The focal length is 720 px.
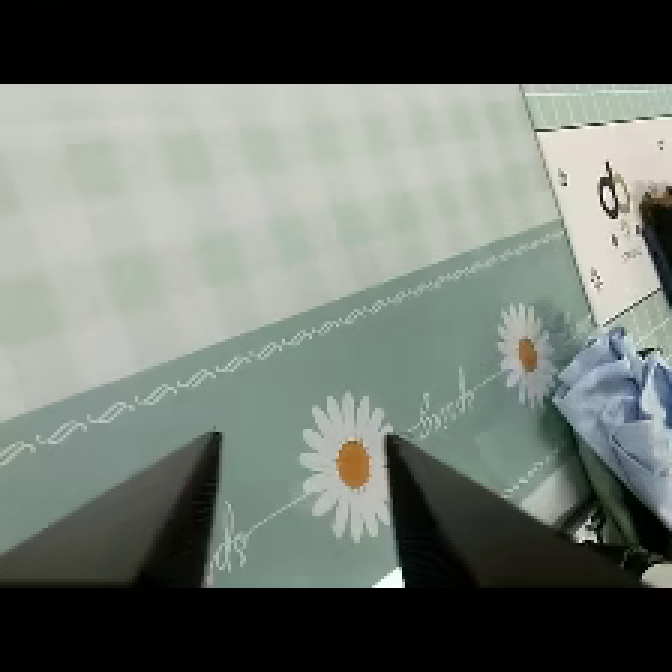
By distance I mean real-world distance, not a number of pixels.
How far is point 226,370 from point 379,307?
18.6 cm

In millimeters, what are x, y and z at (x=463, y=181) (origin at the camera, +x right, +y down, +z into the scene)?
(164, -182, 787)

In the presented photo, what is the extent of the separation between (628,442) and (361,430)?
34.8cm

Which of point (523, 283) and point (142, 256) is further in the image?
point (523, 283)

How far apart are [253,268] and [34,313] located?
0.583 feet

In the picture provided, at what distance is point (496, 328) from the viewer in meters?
0.777

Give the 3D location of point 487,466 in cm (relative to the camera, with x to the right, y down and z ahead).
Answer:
(17.4, 11.9, 71.8)

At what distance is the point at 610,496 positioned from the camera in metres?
0.809

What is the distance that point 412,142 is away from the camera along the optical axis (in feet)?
2.400

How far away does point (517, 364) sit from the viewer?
2.604 ft

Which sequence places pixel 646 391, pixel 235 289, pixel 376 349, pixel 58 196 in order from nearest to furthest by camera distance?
pixel 58 196, pixel 235 289, pixel 376 349, pixel 646 391

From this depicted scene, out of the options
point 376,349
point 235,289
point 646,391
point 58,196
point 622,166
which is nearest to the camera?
point 58,196

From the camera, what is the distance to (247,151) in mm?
572

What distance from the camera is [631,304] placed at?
1.035 meters

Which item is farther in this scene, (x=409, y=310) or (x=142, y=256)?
(x=409, y=310)

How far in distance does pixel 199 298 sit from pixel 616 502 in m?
0.555

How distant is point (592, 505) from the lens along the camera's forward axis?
82.4 centimetres

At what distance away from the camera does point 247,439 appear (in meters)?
0.522

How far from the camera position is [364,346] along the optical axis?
0.626m

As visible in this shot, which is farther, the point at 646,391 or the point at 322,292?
the point at 646,391

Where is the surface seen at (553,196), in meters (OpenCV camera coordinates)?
(0.310, -0.195, 0.930)

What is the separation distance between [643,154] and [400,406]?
79.7cm

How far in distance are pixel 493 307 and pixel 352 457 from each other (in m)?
0.285
